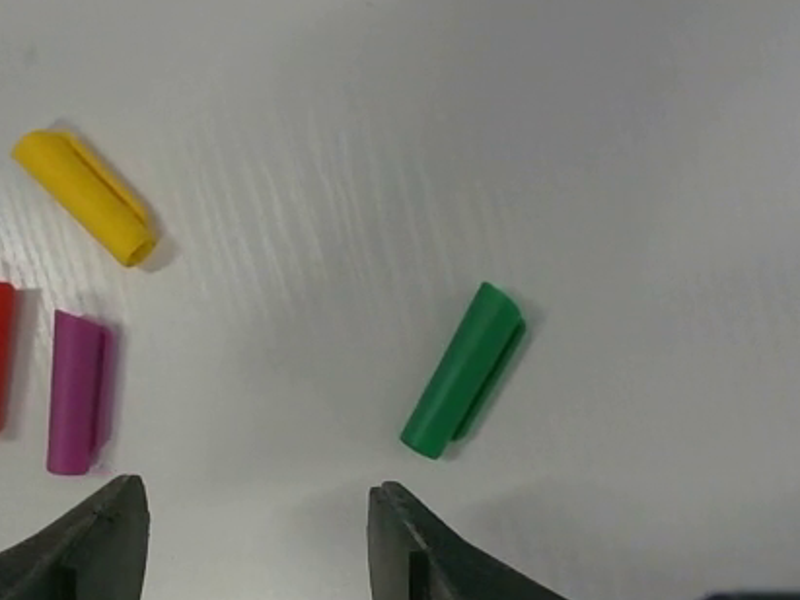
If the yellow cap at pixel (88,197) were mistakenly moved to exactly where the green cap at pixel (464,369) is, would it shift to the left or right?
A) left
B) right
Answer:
B
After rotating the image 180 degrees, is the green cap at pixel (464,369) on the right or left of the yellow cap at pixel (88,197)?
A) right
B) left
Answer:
B
